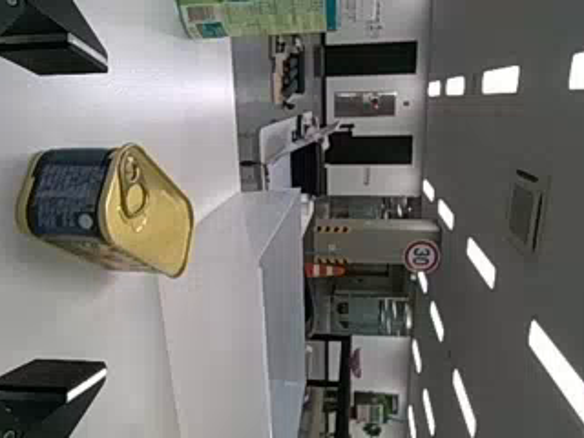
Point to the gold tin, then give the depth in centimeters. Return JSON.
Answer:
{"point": [106, 210], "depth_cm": 18.6}
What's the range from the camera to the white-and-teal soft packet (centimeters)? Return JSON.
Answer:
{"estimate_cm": null}
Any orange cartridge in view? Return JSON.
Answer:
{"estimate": false}
